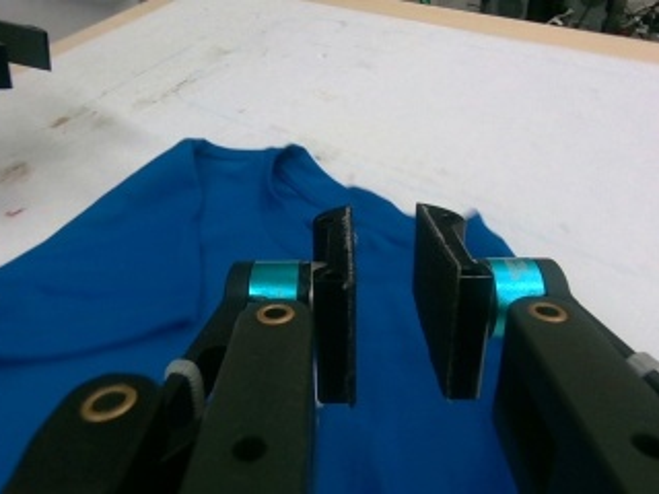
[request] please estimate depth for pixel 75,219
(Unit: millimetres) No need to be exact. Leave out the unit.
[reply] 269
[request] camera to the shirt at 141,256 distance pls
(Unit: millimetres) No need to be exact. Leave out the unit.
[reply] 248
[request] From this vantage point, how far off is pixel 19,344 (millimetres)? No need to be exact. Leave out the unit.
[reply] 219
